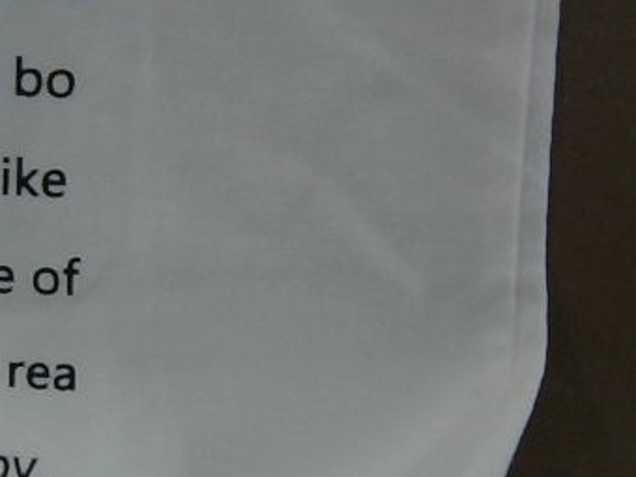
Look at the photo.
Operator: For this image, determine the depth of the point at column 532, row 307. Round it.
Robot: I'd estimate 19 cm.
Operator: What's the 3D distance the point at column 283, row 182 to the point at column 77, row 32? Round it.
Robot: Roughly 6 cm in a straight line.
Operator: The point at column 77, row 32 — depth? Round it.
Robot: Around 20 cm.
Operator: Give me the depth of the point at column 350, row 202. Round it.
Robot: Roughly 20 cm.
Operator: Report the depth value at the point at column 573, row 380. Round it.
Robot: The camera is 20 cm from the point at column 573, row 380.
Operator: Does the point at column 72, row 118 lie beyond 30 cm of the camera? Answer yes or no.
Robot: no
